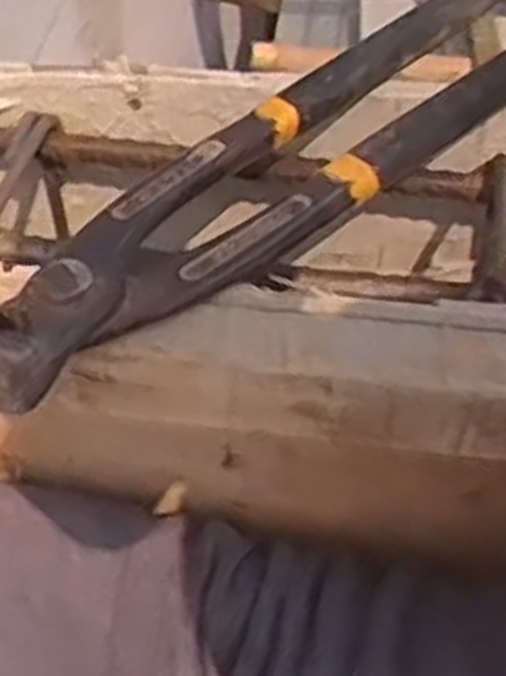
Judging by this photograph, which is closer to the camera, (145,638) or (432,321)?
(432,321)

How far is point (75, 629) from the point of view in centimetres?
31.3

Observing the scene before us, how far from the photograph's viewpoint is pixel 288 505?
35.6cm

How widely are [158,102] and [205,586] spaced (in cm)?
14.7

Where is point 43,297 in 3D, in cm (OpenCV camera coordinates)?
(-4.8, -0.9, 26.0)

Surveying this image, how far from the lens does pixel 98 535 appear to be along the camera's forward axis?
0.327m

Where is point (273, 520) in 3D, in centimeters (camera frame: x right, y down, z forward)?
(0.6, 5.5, 36.2)

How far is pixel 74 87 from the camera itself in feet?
1.165

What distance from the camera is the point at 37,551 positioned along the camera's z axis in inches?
12.59

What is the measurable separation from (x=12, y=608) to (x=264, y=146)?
0.142m

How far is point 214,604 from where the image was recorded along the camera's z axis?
0.325 metres

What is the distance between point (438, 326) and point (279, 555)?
0.311 feet

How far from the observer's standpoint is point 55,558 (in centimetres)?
32.0

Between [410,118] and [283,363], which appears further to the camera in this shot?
[410,118]

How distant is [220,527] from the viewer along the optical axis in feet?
1.126

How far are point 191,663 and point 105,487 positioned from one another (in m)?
0.067

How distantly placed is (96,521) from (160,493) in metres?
0.033

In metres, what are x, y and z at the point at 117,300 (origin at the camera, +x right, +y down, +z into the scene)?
(-0.031, -0.009, 0.265)

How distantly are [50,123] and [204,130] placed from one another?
0.159 ft

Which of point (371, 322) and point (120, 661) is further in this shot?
point (120, 661)

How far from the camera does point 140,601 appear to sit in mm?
319
